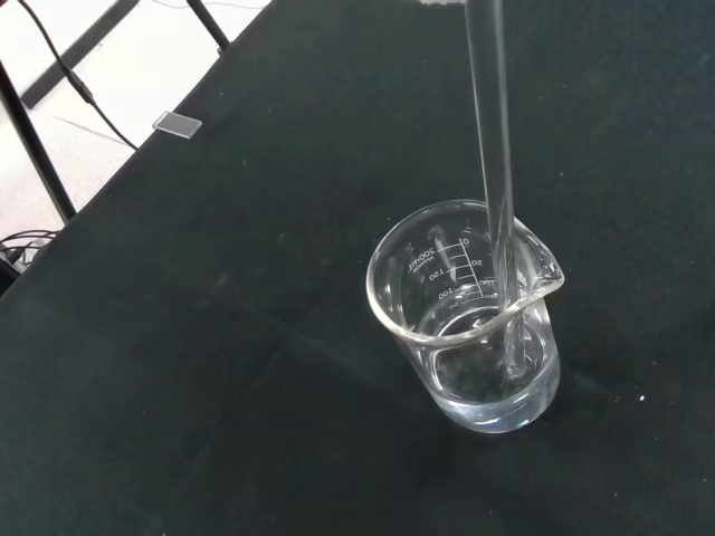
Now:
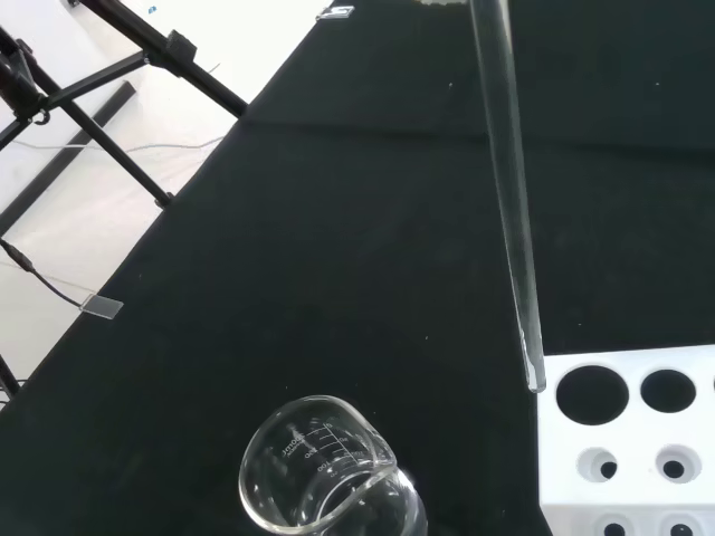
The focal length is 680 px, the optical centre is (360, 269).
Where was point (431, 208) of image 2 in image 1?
[572, 33]
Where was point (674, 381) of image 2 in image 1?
out of view
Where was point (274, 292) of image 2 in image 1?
[376, 118]
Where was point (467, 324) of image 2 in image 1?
[614, 162]
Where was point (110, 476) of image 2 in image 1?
[188, 295]
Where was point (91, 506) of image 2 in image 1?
[167, 323]
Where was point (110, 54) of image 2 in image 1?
out of view
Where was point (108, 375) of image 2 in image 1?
[186, 195]
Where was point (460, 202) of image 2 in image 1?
[609, 28]
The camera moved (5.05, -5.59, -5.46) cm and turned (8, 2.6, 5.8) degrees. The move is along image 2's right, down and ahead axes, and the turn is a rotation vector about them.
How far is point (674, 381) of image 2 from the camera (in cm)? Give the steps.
Same point in image 1: out of view, so can't triangulate
Estimated depth ≈ 30.6 cm
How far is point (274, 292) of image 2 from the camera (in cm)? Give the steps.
Same point in image 1: (376, 118)
Lens distortion: small
Corrected for the turn = (376, 118) rotated by (-8, -2.6, -5.8) degrees = (335, 216)
Shift in y = 216 - 292 = -76 px
Pixels from centre = 216 - 269 = -53 px
Depth = (focal length × move down - pixels from centre × move ahead) / shift = (680 × (-5.59) - (-53) × (-5.46)) / (-76) = (-3801.2 - 289.38) / (-76) = -4090.58 / (-76) = 53.8 cm
